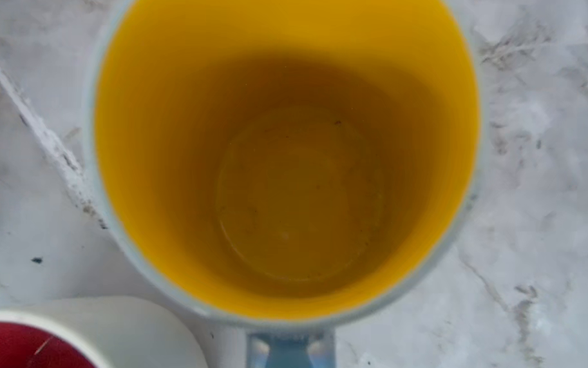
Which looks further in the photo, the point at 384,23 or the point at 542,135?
the point at 542,135

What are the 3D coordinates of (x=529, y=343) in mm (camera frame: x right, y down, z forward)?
(103, 65, 187)

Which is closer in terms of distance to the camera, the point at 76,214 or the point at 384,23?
the point at 384,23

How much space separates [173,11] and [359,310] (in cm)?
7.5

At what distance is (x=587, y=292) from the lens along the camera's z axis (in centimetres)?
19.0

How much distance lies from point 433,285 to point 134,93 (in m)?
0.149

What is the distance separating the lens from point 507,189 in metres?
0.199

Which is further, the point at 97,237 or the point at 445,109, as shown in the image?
the point at 97,237

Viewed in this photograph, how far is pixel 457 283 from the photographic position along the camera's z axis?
19.3 cm

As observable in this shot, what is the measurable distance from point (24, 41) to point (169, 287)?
0.196 metres

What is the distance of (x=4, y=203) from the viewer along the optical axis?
0.683ft

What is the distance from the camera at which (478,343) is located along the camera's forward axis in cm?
18.8

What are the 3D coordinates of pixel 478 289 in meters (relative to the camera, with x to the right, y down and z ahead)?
(0.083, 0.043, 0.192)

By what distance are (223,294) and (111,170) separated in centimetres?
3.4

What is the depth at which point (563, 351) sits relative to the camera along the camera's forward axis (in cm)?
18.6

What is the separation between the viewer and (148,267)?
8.5 cm

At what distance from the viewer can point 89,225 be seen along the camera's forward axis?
20.5 cm

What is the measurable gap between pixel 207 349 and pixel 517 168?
16.1cm

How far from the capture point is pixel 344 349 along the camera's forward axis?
190 mm

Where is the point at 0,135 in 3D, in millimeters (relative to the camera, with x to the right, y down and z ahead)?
(-138, -22, 214)

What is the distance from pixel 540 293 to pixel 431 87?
5.22 inches
